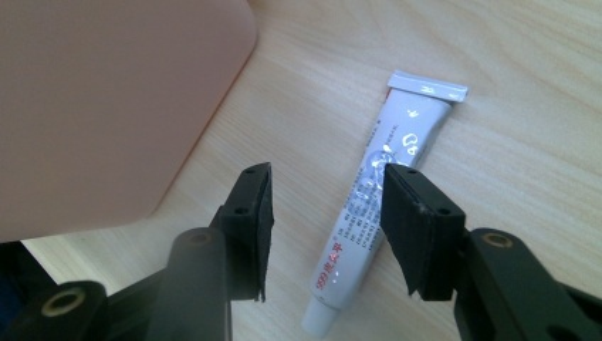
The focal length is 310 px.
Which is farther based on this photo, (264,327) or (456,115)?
(264,327)

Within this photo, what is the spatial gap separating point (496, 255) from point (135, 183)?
0.15 metres

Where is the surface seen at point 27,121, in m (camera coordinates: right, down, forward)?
(-0.086, -0.015, 0.096)

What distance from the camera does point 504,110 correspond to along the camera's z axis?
13.5 centimetres

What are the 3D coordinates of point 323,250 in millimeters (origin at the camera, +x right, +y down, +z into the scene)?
(11, 41, 156)

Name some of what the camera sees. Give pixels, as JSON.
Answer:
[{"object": "tube", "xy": [376, 213]}]

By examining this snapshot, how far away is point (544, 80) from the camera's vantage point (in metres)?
0.13

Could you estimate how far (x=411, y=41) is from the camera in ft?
0.49

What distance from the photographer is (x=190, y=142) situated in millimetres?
176

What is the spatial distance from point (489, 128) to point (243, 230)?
0.12 m

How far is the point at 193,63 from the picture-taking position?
0.14 m

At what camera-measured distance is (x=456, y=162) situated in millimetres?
140

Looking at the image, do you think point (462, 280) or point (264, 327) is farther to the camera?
point (264, 327)

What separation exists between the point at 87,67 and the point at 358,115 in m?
0.11

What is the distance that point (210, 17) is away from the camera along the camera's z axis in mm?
134

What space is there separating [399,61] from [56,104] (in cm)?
14.1

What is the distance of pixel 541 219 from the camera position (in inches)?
5.06

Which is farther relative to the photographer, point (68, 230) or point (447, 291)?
point (68, 230)
